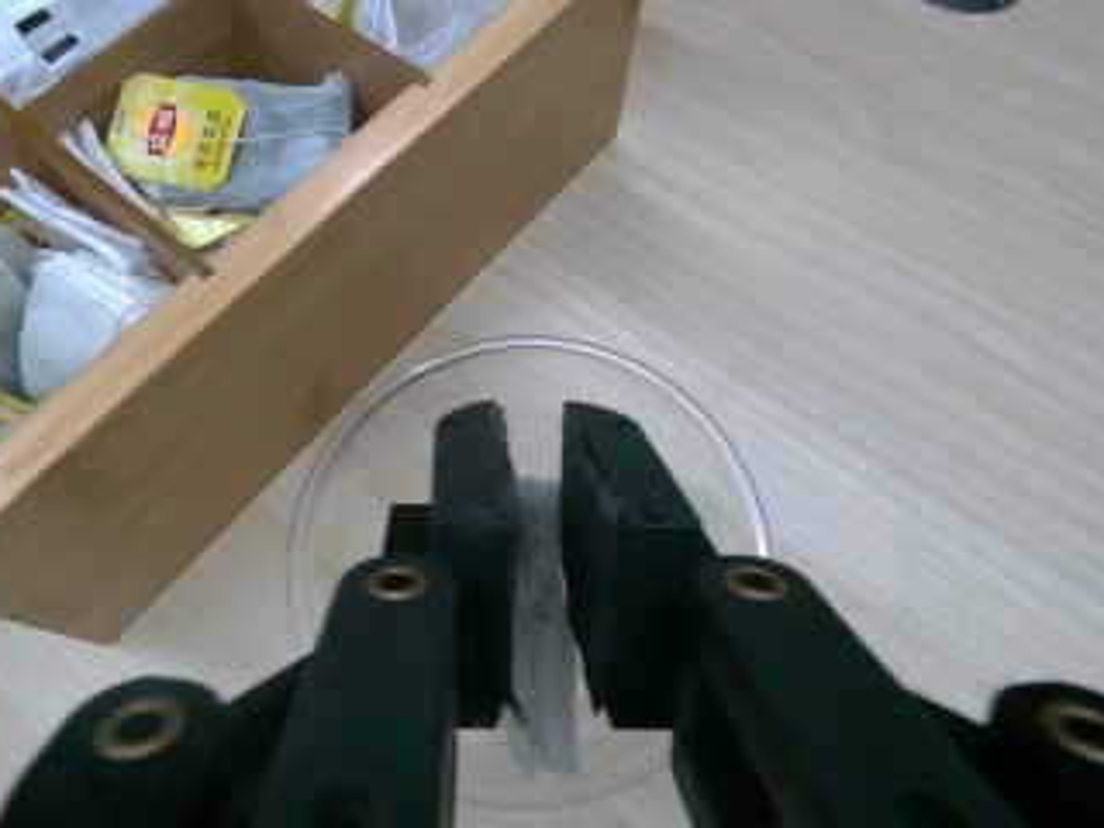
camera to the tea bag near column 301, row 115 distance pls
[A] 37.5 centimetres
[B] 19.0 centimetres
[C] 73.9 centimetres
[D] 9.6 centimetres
B
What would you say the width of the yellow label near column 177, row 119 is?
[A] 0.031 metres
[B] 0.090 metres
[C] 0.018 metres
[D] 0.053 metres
A
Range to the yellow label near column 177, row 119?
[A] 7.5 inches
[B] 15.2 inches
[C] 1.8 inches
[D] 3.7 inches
A
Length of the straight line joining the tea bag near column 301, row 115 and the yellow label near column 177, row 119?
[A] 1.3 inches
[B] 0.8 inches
A
